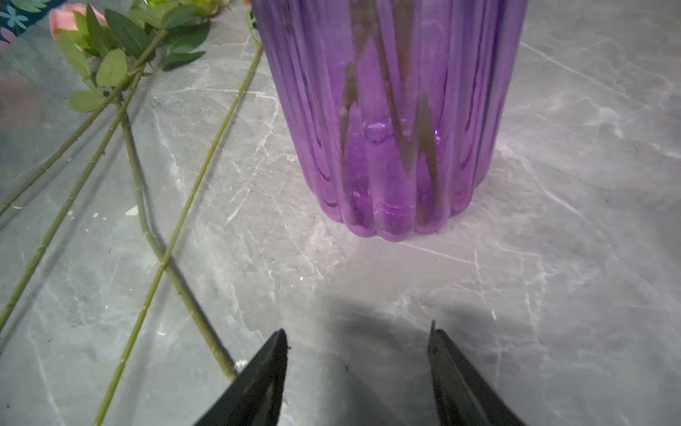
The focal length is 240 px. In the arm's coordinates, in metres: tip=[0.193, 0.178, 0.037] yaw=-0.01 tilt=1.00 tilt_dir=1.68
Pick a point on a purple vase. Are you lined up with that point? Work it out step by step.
Purple vase: pixel (391, 74)
Going straight down, the gripper lands at: (365, 344)
Offset right in the image ≈ 0.022 m
Offset up in the image ≈ 0.060 m
Image right, in the arm's axes = (cos(yaw), sin(yaw)) = (cos(-0.01), sin(-0.01)) = (1.000, -0.010)
Image up, in the arm's axes = (-sin(yaw), cos(yaw)) = (0.010, 1.000)
Move = offset right * image right + offset up * image up = 0.022 * (1.000, -0.010) + 0.060 * (0.010, 1.000) = (0.023, 0.060) m
New position = tip + move = (0.193, 0.178) + (0.023, 0.060) = (0.216, 0.238) m
Length of the move = sqrt(0.023^2 + 0.060^2) = 0.064 m
Lined up (within 0.02 m)? 0.064 >= 0.02, so no
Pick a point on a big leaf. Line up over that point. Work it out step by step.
Big leaf: pixel (112, 71)
Going straight down, the gripper lands at: (365, 344)
Offset right in the image ≈ -0.276 m
Offset up in the image ≈ 0.251 m
Image right, in the arm's axes = (cos(yaw), sin(yaw)) = (cos(-0.01), sin(-0.01)) = (1.000, -0.010)
Image up, in the arm's axes = (-sin(yaw), cos(yaw)) = (0.010, 1.000)
Move = offset right * image right + offset up * image up = -0.276 * (1.000, -0.010) + 0.251 * (0.010, 1.000) = (-0.273, 0.254) m
New position = tip + move = (0.193, 0.178) + (-0.273, 0.254) = (-0.080, 0.432) m
Length of the move = sqrt((-0.273)^2 + 0.254^2) = 0.373 m
Lined up to begin with (within 0.02 m)? 0.373 >= 0.02, so no
